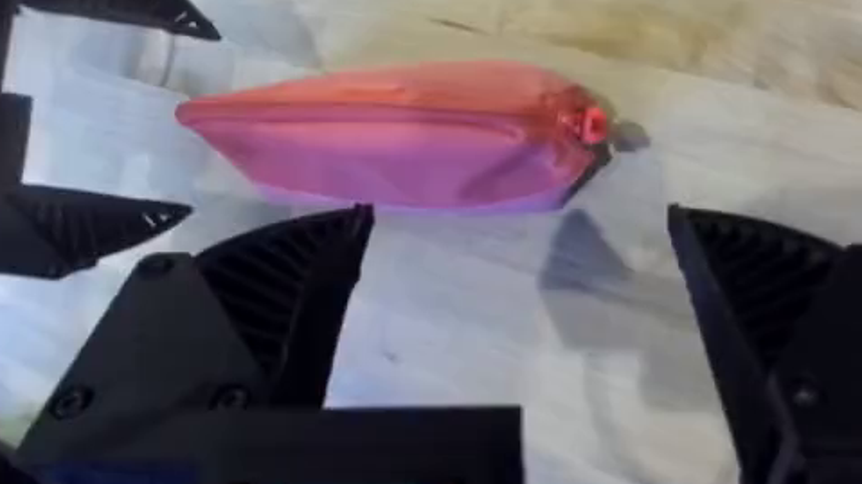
What's the real length of the bag, longest dimension?
a: 11.2 centimeters b: 22.6 centimeters c: 15.9 centimeters d: 7.9 centimeters
=> b
Camera-to-bag range?
a: 32.3 centimeters b: 69.4 centimeters
=> a
